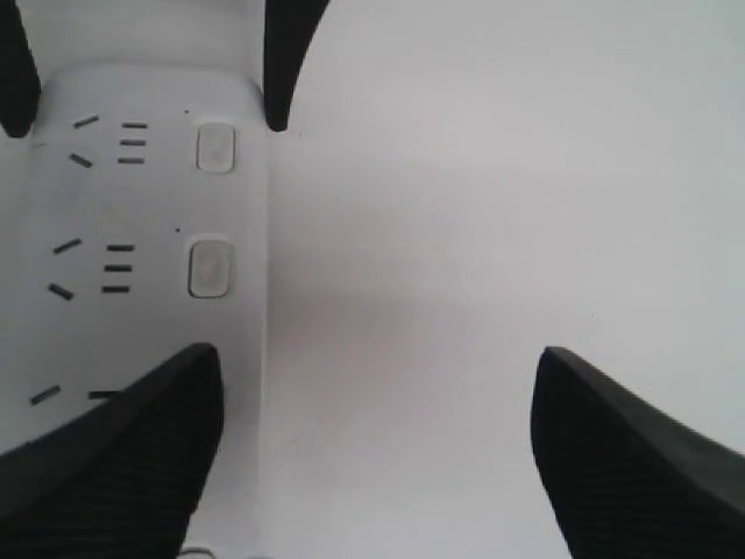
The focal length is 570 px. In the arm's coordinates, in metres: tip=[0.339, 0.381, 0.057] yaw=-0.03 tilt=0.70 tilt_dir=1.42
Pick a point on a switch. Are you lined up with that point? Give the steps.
Switch: pixel (211, 256)
Going straight down, the gripper lands at: (350, 428)
Offset right in the image ≈ -0.044 m
Offset up in the image ≈ 0.048 m
Image right, in the arm's axes = (cos(yaw), sin(yaw)) = (cos(-0.03), sin(-0.03)) = (1.000, -0.030)
Image up, in the arm's axes = (-sin(yaw), cos(yaw)) = (0.030, 1.000)
Move = offset right × image right + offset up × image up = -0.044 × (1.000, -0.030) + 0.048 × (0.030, 1.000) = (-0.043, 0.049) m
Target = tip + move = (0.339, 0.381) + (-0.043, 0.049) = (0.296, 0.430) m
Length of the move = √((-0.043)² + 0.049²) = 0.065 m
Lined up (within 0.02 m)? 0.065 ≥ 0.02, so no
